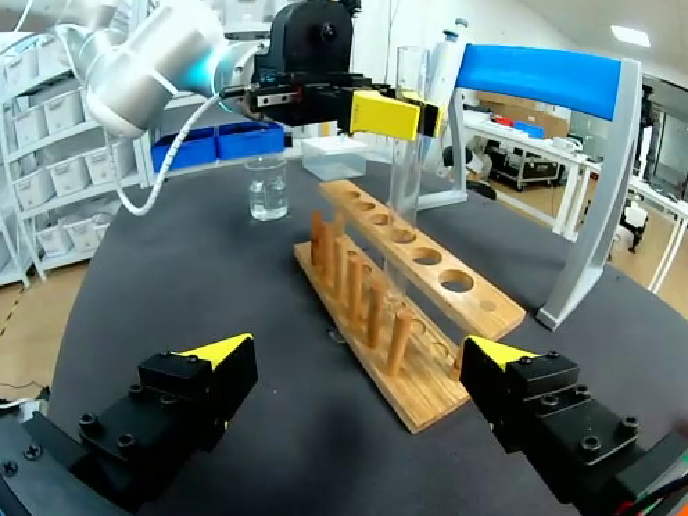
Is the rack at pixel (x=419, y=268) located more distant from the camera compared to the white tip box at pixel (x=334, y=156)?
[A] No
[B] Yes
A

how far away is the white tip box at pixel (x=334, y=156) from the rack at pixel (x=419, y=268)
[A] 430 millimeters
[B] 226 millimeters
A

How much further from the camera does point (x=212, y=297) appear to be than the tube at pixel (x=405, y=176)?
[A] 96 millimeters
[B] 63 millimeters
[C] 27 millimeters
[D] 41 millimeters
A

How far into the scene is point (x=534, y=233), counting from the camera?
[A] 393 millimeters
[B] 184 millimeters
A

Measure the tube at pixel (x=405, y=176) to point (x=534, y=233), straight line.
[A] 336 millimeters
[B] 1605 millimeters
[C] 734 millimeters
[D] 3509 millimeters
A

Depth of point (x=353, y=229) from the viewer?
[A] 407 millimeters
[B] 286 millimeters
[C] 579 millimeters
A

How far back from the lens is point (x=505, y=176)?
[A] 2965 millimeters
[B] 4950 millimeters
A

How far back is point (x=466, y=119) relative to point (x=574, y=204), as seen by the camera?
[A] 174 millimeters
[B] 305 millimeters
[C] 937 millimeters
[D] 535 millimeters
D

